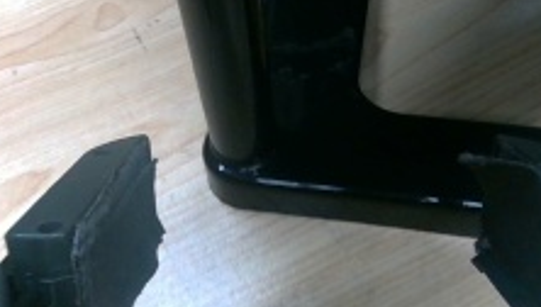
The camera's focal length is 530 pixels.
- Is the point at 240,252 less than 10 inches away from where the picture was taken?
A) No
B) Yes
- B)
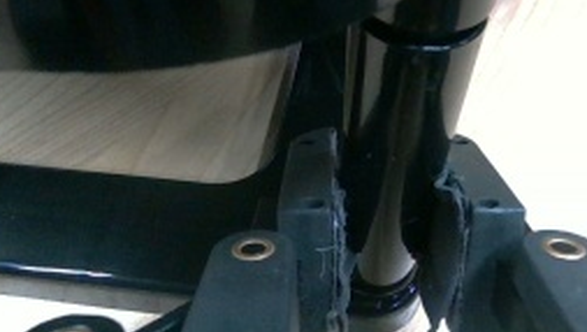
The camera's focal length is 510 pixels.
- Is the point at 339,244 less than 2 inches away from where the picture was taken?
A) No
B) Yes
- A)
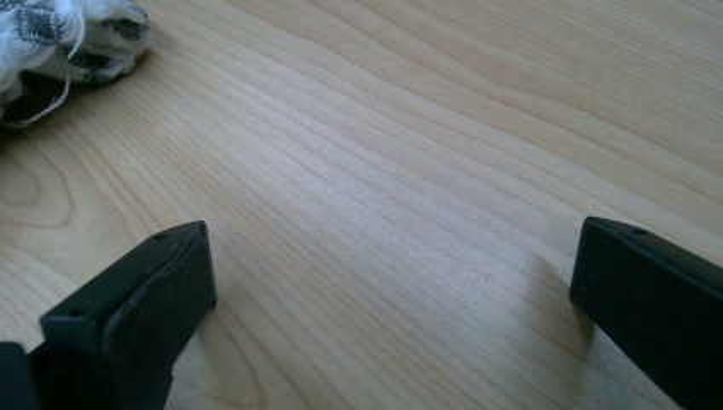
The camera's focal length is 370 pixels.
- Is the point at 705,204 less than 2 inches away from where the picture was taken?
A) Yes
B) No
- B)
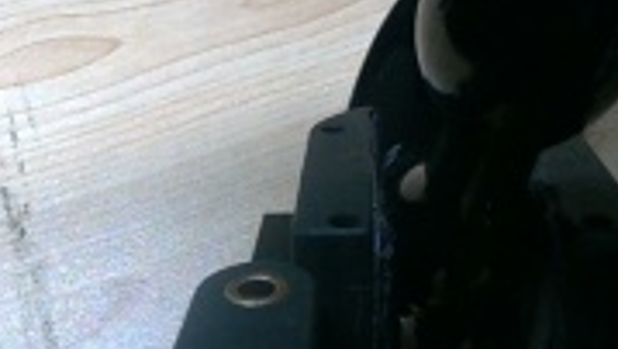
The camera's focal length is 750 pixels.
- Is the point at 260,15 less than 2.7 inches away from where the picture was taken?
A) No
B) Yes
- A)
